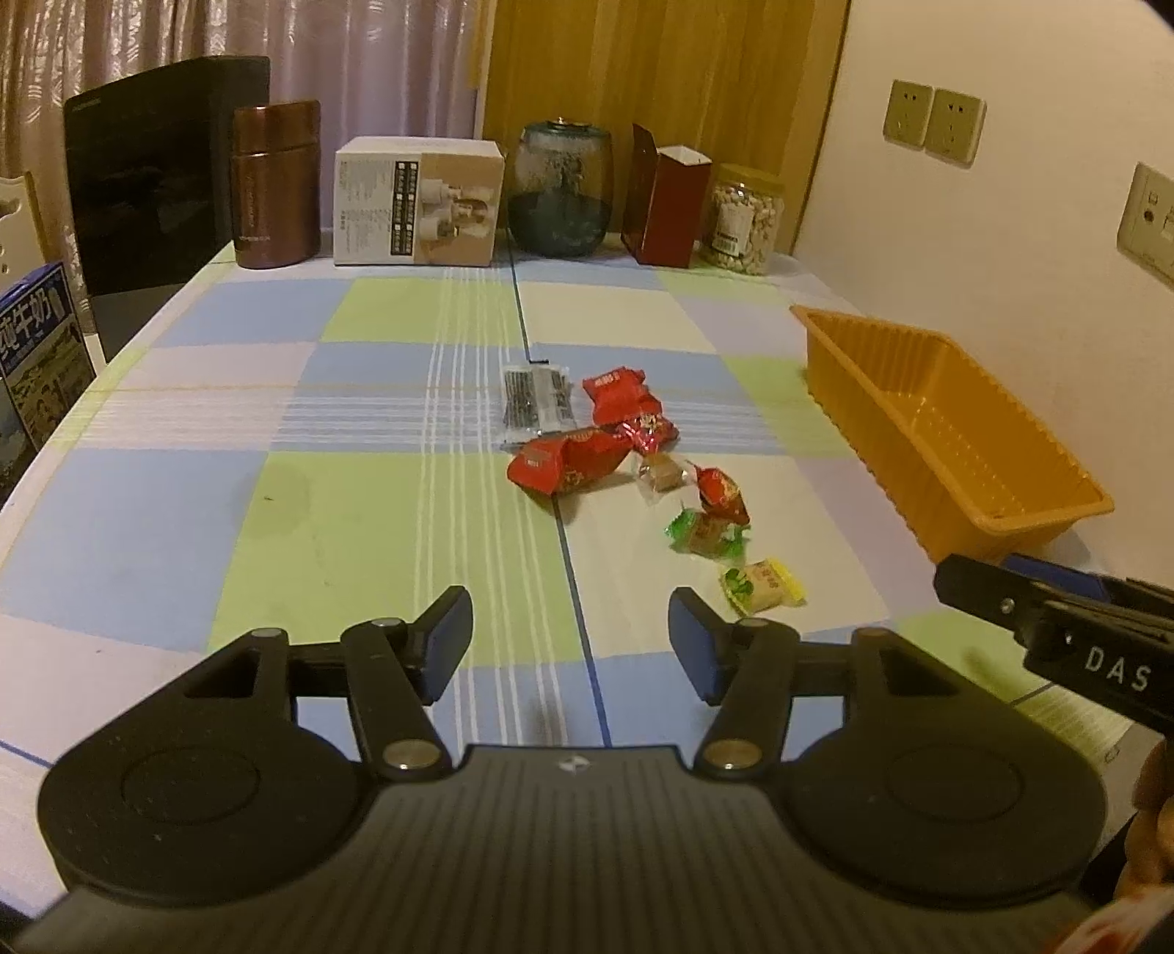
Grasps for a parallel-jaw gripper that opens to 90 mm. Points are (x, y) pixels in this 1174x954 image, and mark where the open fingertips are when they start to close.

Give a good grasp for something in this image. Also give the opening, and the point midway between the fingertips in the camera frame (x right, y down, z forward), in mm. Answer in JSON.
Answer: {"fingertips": [[660, 507], [765, 524]], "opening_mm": 64, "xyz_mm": [81, 29, 308]}

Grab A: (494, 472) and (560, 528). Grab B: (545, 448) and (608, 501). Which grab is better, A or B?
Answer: B

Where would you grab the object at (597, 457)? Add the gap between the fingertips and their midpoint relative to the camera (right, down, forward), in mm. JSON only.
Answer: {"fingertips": [[519, 440], [603, 506]], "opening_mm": 72, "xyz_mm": [-8, 4, 320]}

